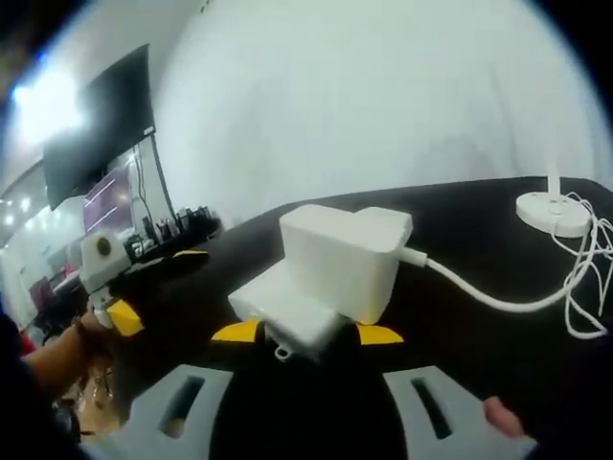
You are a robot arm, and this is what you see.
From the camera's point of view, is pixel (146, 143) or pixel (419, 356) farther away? Pixel (146, 143) is further.
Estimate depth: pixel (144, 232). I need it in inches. About 41.9 inches from the camera.
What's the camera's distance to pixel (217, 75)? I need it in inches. Pixel (217, 75) sits about 29.6 inches away.
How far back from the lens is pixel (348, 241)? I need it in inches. Estimated at 3.4 inches.
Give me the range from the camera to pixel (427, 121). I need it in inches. Depth: 15.8 inches.
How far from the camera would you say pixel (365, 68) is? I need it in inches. Looks like 16.7 inches.
